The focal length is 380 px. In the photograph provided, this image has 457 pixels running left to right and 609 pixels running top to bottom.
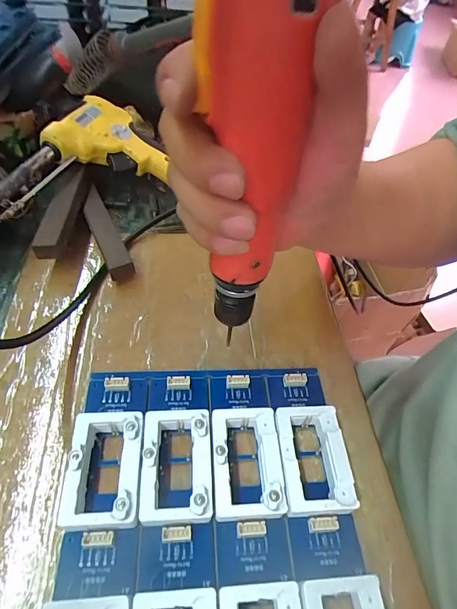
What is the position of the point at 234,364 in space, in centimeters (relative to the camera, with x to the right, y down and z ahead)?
(0.5, 4.5, 28.2)

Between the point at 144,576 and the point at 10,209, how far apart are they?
27.6 centimetres

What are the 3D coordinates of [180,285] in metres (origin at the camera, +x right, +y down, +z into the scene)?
(-0.042, -0.016, 0.329)

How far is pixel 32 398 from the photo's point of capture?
0.254 meters

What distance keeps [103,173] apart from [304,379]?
28.9 cm

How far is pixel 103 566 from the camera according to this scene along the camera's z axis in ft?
0.653

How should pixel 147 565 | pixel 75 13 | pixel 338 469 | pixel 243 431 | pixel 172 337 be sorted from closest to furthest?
pixel 147 565, pixel 338 469, pixel 243 431, pixel 172 337, pixel 75 13

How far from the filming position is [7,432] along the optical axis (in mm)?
239

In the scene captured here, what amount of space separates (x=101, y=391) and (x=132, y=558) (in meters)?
0.101

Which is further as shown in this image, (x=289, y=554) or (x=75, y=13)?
(x=75, y=13)

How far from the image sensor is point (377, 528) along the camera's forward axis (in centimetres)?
22.4

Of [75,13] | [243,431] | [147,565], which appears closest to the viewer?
[147,565]

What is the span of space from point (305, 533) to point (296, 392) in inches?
3.41

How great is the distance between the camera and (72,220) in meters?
0.328

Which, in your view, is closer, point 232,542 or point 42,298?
point 232,542

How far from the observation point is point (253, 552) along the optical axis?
20.8 cm

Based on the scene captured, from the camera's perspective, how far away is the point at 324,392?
0.274 metres

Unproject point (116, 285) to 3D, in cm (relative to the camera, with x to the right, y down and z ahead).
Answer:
(-9.4, -1.6, 31.8)

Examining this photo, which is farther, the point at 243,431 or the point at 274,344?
the point at 274,344

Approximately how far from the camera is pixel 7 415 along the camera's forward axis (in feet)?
0.807

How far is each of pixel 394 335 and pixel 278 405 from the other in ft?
2.351

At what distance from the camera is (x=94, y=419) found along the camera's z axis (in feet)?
0.758

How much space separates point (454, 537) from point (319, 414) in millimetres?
91
